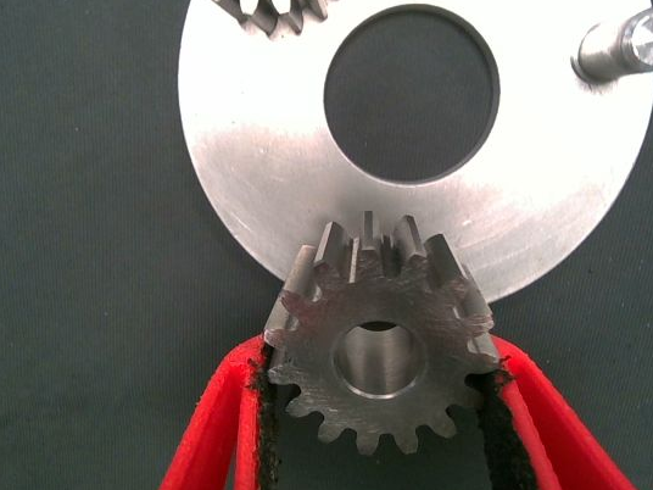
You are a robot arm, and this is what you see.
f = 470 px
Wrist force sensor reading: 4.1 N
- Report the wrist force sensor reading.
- The wrist force sensor reads 4.1 N.
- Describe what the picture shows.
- A red gripper with black pads holds a metal gear over a dark surface, next to a round metal plate with a large central hole, a pin and another toothed part at its upper edge.
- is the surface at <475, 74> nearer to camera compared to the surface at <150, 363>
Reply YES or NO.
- YES
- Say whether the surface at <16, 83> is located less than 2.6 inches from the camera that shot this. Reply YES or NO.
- NO
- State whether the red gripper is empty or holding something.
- The red gripper is holding something between its fingers.
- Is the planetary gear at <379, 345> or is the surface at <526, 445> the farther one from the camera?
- The planetary gear at <379, 345>
